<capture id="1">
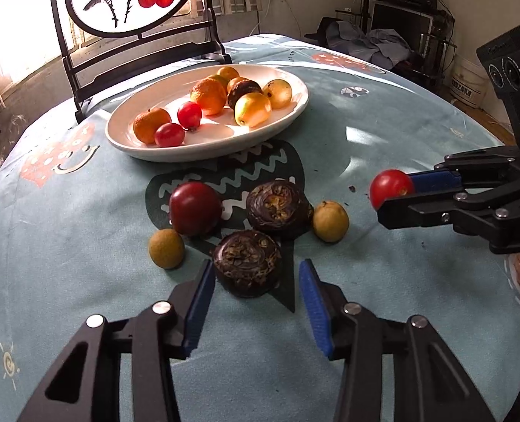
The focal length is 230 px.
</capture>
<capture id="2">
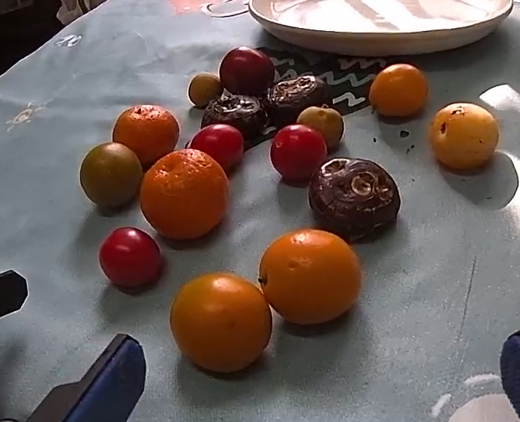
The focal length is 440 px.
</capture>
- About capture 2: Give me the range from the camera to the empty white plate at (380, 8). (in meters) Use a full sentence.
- The z-distance from the camera to the empty white plate at (380, 8) is 0.414 m.
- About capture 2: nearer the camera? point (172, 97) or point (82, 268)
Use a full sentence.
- When point (172, 97) and point (82, 268) are compared by distance to the camera, the closer is point (82, 268).
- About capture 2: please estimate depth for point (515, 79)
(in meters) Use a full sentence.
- The camera sees point (515, 79) at a depth of 0.278 m.
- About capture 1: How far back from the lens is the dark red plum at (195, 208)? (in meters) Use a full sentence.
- The depth of the dark red plum at (195, 208) is 0.146 m.
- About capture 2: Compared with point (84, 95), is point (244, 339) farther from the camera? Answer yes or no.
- no
